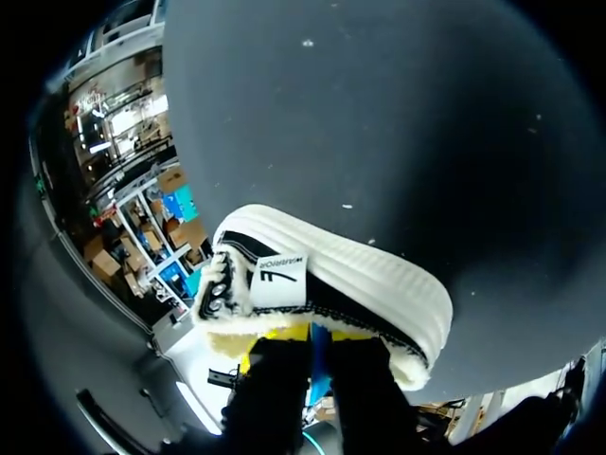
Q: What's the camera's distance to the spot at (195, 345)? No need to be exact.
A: Somewhere near 2766 millimetres.
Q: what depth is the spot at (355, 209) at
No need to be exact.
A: The spot at (355, 209) sits about 109 millimetres away.
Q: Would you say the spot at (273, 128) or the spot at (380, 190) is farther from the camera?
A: The farther one is the spot at (273, 128).
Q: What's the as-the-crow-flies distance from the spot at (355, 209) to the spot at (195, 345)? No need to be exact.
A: 3947 millimetres
